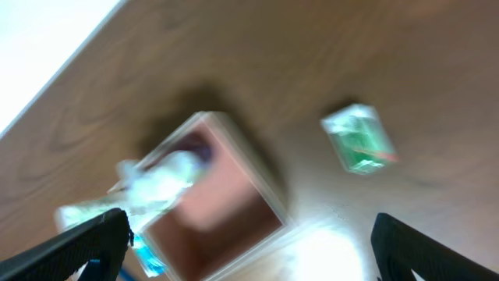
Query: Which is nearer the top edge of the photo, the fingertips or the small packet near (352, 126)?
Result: The small packet near (352, 126)
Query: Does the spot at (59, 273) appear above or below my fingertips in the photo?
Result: Below
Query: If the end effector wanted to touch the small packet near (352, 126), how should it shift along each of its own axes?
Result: 149 mm to the right / 61 mm down / 264 mm forward
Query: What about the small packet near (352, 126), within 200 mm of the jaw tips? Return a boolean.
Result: False
